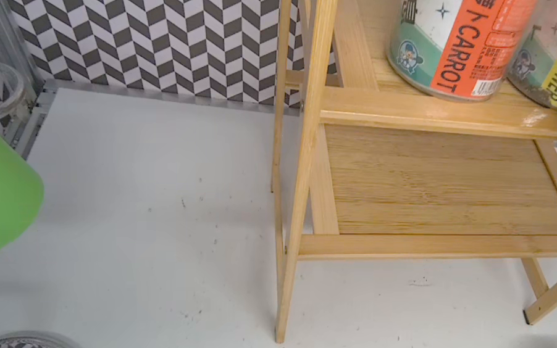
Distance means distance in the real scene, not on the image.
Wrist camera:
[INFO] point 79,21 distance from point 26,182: 14.0 inches.
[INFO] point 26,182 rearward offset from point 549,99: 3.3 inches.
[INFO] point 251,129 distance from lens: 25.8 inches.
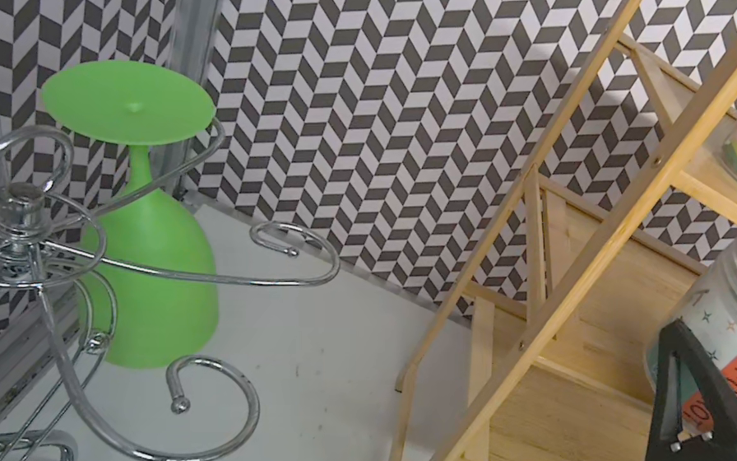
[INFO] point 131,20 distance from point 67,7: 3.6 inches.
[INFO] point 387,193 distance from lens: 28.8 inches.
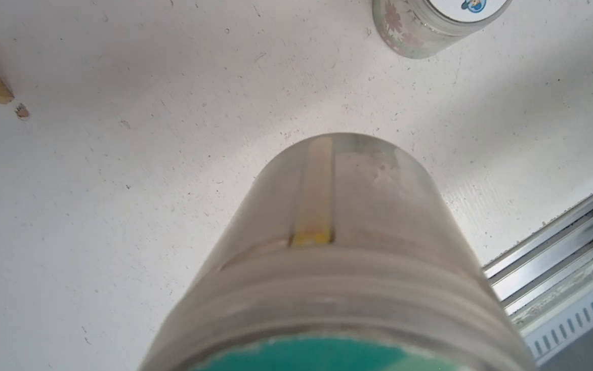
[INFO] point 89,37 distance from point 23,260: 7.0 inches.
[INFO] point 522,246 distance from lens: 13.3 inches.
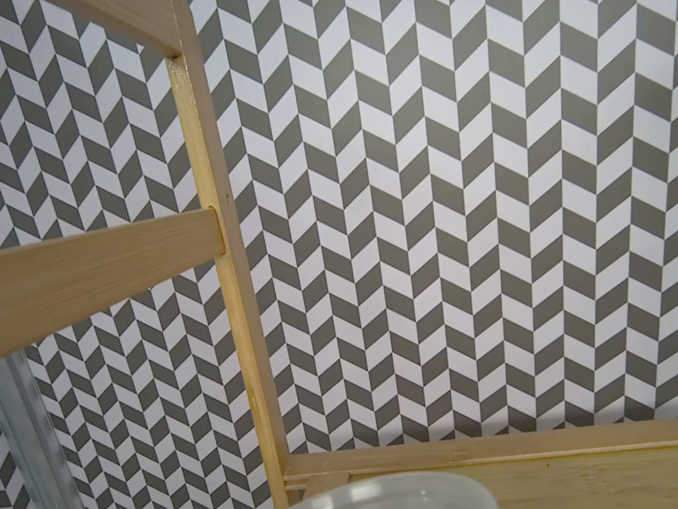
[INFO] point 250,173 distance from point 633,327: 14.0 inches.
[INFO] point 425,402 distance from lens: 17.4 inches.
